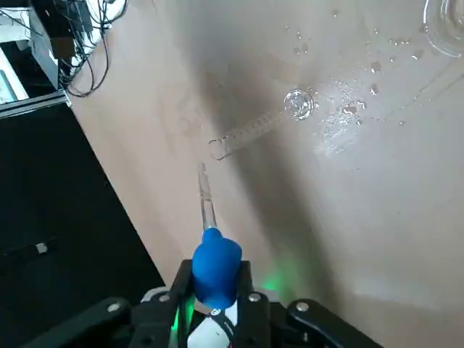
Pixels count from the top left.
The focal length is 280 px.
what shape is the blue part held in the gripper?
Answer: rounded bulb
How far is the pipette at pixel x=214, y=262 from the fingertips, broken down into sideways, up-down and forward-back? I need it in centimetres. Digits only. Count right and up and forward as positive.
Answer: 0.0, 1.5, -1.8
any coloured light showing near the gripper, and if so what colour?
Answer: Yes, there's a green glow around the gripper.
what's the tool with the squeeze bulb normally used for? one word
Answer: dispensing
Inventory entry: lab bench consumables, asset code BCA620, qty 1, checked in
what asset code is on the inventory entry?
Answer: BCA620
